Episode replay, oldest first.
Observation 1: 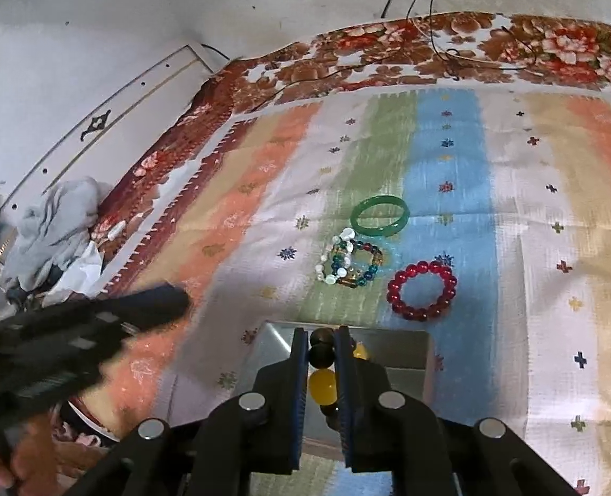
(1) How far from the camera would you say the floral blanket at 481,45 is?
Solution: 26.1 inches.
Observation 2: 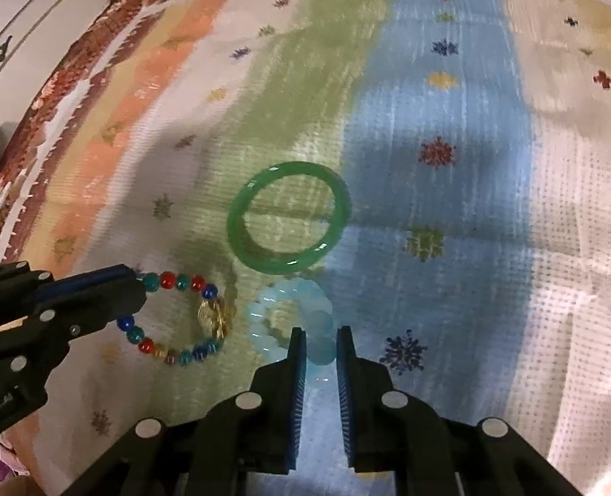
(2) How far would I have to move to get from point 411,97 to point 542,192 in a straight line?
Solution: 4.1 inches.
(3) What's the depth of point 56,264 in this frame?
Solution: 10.2 inches.
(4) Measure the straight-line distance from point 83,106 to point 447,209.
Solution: 20.6 inches.
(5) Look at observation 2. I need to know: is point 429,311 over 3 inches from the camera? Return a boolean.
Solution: True
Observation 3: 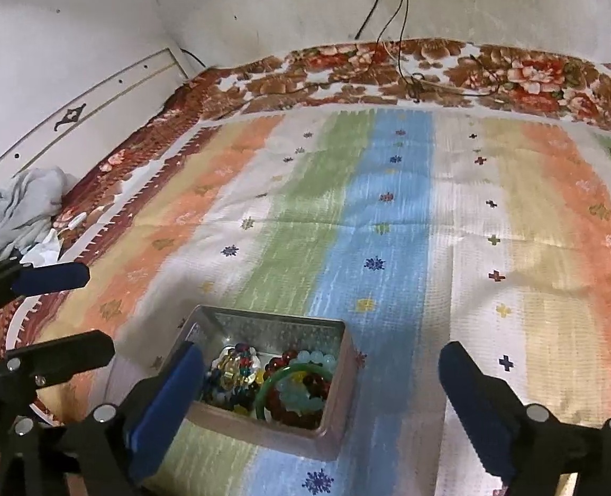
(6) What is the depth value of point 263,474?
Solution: 8.4 inches.
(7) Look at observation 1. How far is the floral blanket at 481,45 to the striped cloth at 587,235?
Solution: 27.1 inches.
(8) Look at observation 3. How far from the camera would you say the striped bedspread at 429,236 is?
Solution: 14.3 inches.
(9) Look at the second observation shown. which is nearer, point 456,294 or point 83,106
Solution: Point 456,294.
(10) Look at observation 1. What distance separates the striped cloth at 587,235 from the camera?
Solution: 10.5 inches.
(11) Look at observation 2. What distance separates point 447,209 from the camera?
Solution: 6.5 inches.
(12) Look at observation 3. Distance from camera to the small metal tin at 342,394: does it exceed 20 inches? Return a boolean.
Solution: False
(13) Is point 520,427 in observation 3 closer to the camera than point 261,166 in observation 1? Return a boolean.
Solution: True
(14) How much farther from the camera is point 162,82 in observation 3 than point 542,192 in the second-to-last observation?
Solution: 38.3 inches.
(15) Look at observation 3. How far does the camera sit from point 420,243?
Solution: 14.2 inches.
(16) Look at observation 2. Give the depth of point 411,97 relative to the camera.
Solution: 7.6 inches.
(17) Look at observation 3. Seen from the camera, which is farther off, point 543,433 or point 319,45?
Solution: Point 319,45.
